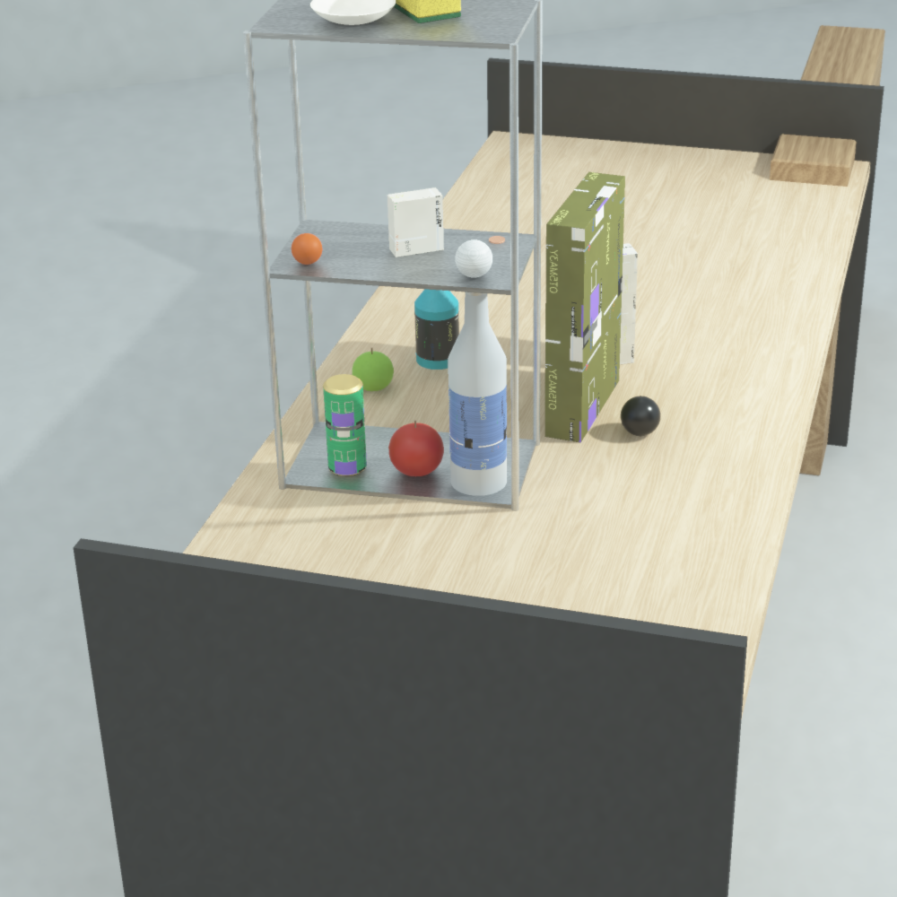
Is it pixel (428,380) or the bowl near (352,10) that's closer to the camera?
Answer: the bowl near (352,10)
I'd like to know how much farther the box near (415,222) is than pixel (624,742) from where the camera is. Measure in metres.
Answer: 0.36 meters
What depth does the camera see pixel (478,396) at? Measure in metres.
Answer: 2.38 meters
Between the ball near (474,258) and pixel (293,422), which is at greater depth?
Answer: pixel (293,422)
